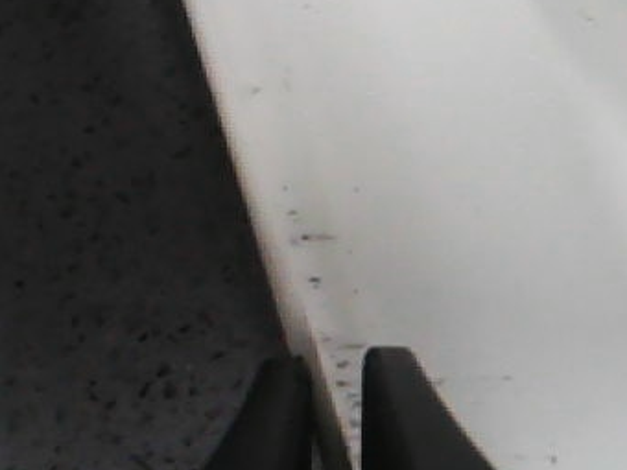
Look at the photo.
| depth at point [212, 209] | 16.6 centimeters |
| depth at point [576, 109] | 18.8 centimeters |
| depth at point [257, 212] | 17.0 centimeters |
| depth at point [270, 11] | 18.4 centimeters |
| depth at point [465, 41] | 18.9 centimeters |
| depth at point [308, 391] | 10.5 centimeters |
